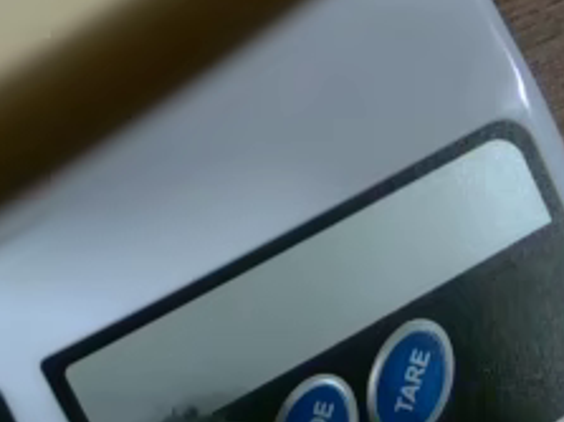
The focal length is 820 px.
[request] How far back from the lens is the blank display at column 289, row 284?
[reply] 10.2 centimetres.
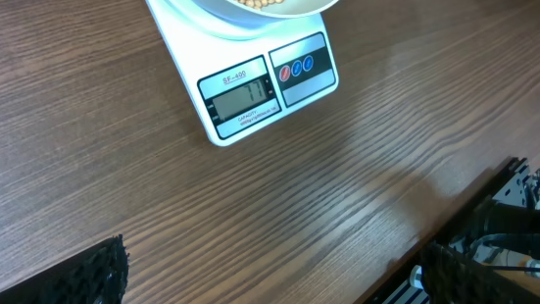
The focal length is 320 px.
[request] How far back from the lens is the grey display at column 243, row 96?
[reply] 28.1 centimetres.
